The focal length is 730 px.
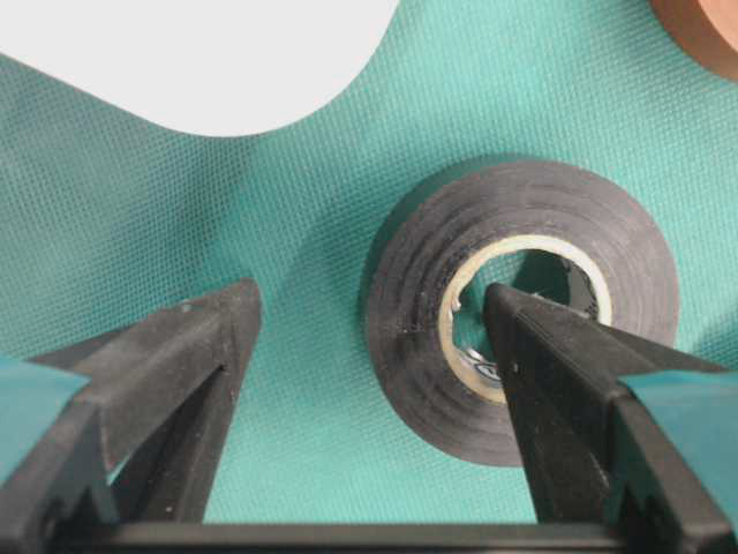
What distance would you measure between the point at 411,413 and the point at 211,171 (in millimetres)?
69

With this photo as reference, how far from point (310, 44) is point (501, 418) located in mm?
87

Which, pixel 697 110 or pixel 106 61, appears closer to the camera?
pixel 106 61

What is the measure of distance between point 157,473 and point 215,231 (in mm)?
63

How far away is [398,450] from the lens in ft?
0.592

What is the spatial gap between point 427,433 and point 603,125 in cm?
7.9

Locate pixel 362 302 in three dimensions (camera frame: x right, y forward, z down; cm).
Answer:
(0.1, 17.0, 0.7)

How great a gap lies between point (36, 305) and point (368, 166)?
0.271 ft

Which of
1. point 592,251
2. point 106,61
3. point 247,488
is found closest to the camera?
point 106,61

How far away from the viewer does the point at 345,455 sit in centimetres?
18.0

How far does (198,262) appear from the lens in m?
0.167

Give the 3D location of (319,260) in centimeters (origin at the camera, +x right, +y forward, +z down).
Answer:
(-0.8, 16.9, -0.3)

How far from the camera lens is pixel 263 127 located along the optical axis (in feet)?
0.434

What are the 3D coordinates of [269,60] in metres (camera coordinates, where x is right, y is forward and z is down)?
(-0.016, 0.132, -0.038)

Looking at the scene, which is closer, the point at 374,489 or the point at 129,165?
the point at 129,165

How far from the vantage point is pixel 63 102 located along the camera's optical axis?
0.159 m

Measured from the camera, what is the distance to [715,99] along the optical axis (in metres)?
0.166

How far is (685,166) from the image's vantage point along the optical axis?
0.554ft

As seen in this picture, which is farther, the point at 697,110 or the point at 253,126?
the point at 697,110

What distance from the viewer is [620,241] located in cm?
15.2

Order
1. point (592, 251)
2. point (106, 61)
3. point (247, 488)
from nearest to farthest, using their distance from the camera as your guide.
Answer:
1. point (106, 61)
2. point (592, 251)
3. point (247, 488)

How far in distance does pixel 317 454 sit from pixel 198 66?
9.7cm

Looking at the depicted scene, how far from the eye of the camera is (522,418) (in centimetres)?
13.8
